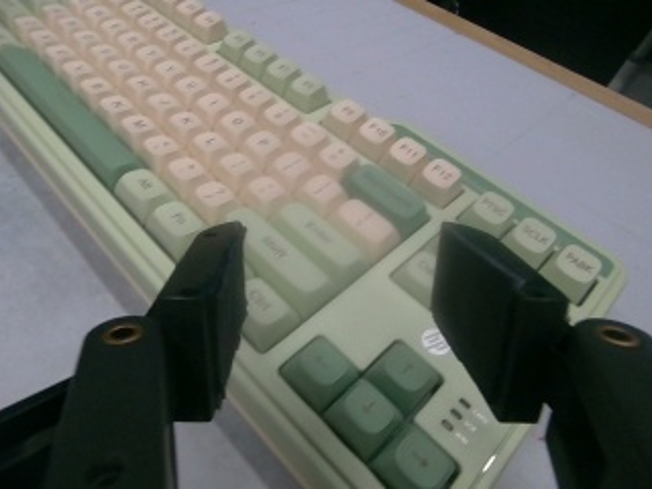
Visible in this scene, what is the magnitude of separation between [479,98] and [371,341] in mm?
257

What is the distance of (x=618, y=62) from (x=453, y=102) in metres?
1.42

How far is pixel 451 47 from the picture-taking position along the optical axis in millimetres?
395

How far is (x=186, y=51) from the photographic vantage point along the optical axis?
0.24m

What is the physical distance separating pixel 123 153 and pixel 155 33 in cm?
10.4

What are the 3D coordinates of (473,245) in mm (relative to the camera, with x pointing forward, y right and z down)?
(91, 30, 0)

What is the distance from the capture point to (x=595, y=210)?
0.27m

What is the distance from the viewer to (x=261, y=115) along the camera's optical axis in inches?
8.51

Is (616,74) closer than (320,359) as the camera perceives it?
No

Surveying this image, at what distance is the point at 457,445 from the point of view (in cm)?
13.4

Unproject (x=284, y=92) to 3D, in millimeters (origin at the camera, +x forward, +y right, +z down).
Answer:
(233, -22, -80)

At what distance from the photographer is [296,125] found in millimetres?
212

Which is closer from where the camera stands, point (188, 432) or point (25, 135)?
point (188, 432)

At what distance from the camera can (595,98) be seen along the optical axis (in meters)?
0.41

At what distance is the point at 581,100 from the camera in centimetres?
36.9

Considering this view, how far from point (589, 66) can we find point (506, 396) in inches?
67.78

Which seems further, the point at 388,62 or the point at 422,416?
the point at 388,62

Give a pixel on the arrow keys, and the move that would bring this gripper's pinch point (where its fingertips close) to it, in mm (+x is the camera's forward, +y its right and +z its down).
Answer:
(367, 402), offset (18, 9, 40)
